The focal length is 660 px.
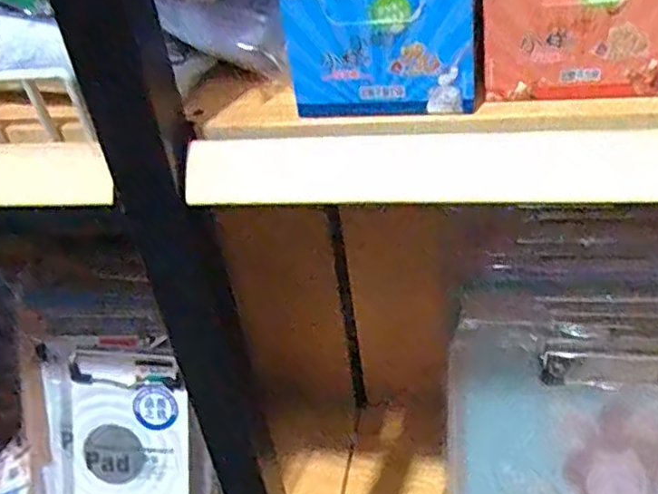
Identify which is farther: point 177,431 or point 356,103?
point 177,431

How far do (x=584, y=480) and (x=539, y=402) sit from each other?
0.240 feet

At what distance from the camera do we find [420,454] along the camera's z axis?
736mm

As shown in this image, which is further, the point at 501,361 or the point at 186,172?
the point at 501,361

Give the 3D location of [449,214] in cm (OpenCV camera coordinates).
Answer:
(12.3, -3.3, 67.0)

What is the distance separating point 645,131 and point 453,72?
8.3 cm

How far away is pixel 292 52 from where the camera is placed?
11.13 inches

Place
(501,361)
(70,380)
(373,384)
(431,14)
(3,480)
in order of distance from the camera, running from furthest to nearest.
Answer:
(373,384)
(3,480)
(70,380)
(501,361)
(431,14)

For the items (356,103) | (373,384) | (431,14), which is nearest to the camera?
(431,14)

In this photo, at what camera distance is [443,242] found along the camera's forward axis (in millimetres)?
692

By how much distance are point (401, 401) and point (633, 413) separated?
337 millimetres

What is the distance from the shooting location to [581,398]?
47.3cm

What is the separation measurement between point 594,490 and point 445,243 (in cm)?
28.4

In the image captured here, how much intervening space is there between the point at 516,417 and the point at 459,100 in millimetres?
289

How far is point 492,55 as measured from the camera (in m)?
0.277

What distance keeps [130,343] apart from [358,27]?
0.380 meters

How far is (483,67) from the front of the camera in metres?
0.281

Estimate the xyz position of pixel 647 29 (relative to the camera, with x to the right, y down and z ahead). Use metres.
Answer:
(0.128, -0.087, 0.255)

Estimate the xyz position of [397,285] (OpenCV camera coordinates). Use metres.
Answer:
(0.075, 0.041, 0.720)

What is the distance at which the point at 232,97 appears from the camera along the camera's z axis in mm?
331

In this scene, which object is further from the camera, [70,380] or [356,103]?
[70,380]

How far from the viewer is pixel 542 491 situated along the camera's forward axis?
499 mm

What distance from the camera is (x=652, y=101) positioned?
0.271 m
